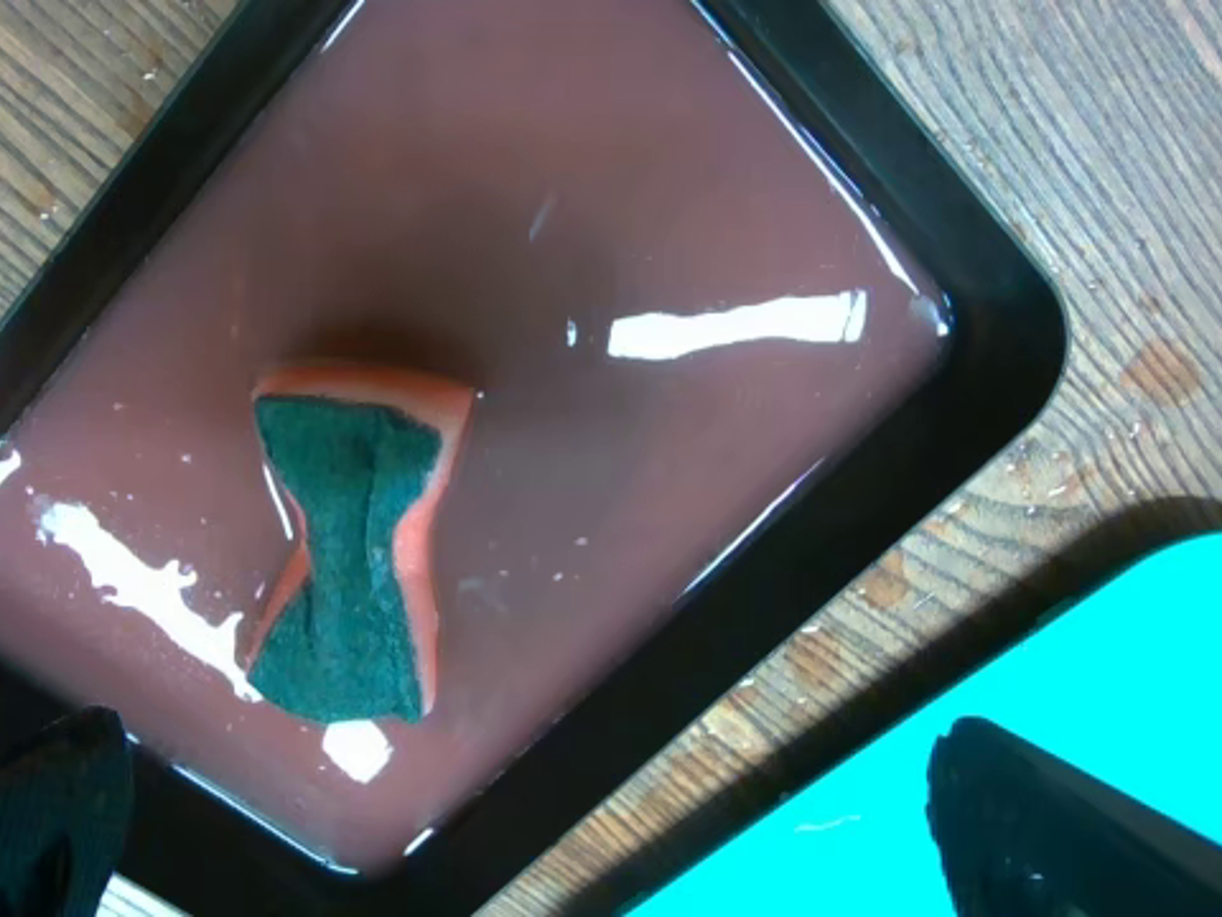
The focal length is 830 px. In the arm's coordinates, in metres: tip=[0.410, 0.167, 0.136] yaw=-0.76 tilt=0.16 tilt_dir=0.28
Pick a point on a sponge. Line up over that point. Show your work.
Sponge: pixel (362, 424)
Spot straight below the gripper: (489, 429)
Error right in the picture ~ -0.030 m
Error up in the picture ~ 0.010 m
Picture right, in the arm's axes = (cos(yaw), sin(yaw)) = (cos(-0.76), sin(-0.76)) = (0.725, -0.689)
Picture up, in the arm's axes = (-sin(yaw), cos(yaw)) = (0.689, 0.725)
Move = error right * picture right + error up * picture up = -0.030 * (0.725, -0.689) + 0.010 * (0.689, 0.725) = (-0.015, 0.028) m
Goal = tip + move = (0.410, 0.167) + (-0.015, 0.028) = (0.395, 0.195) m
Length of the move = sqrt((-0.015)**2 + 0.028**2) = 0.032 m
Already lined up (within 0.02 m)? 0.032 >= 0.02, so no
